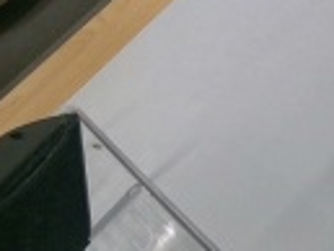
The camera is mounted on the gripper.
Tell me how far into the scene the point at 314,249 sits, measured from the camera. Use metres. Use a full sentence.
In camera coordinates, the point at 314,249 has a depth of 0.263 m.
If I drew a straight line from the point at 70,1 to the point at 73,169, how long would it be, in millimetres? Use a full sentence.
A straight line from the point at 70,1 to the point at 73,169 would be 1749 mm long.
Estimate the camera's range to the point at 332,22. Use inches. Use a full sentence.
In camera coordinates, the point at 332,22 has a depth of 13.5 in.
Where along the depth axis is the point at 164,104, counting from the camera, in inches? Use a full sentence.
The distance between the lens and the point at 164,104 is 14.8 in.
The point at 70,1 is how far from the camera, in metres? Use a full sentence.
In this image, the depth of the point at 70,1 is roughly 1.779 m.
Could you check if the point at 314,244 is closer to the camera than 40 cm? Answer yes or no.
Yes.
